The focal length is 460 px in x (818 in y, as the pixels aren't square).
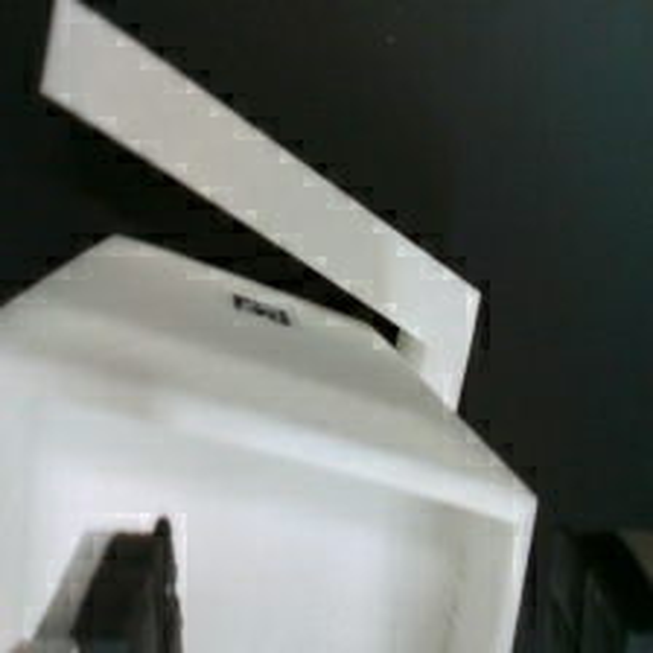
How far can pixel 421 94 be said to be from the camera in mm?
214

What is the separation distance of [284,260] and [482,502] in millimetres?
123

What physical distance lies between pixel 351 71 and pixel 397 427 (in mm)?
122

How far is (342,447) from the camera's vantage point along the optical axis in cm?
9.4

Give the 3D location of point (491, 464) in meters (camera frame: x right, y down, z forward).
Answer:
(0.039, 0.020, 0.112)

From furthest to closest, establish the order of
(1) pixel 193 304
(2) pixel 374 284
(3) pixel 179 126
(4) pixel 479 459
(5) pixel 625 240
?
(5) pixel 625 240 > (2) pixel 374 284 > (3) pixel 179 126 > (1) pixel 193 304 > (4) pixel 479 459

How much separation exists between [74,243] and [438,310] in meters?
0.150

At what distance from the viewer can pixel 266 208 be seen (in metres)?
0.174

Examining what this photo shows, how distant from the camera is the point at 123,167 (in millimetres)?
187

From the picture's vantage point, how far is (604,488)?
0.259 m

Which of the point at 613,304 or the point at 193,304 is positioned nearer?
the point at 193,304

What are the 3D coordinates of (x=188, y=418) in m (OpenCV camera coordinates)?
(-0.027, 0.010, 0.088)

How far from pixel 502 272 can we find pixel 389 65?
82 millimetres

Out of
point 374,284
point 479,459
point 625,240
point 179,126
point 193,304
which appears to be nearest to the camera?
point 479,459

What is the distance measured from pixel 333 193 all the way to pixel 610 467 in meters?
0.190

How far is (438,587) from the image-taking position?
12.9cm

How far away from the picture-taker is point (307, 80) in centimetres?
20.1

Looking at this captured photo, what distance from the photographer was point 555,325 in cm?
24.2

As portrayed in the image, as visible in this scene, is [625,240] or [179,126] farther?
[625,240]

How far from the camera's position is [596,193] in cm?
23.9

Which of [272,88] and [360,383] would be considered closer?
[360,383]

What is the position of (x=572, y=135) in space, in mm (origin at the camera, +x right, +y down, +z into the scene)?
(122, -53, 233)

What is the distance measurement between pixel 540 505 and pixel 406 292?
12.0 centimetres
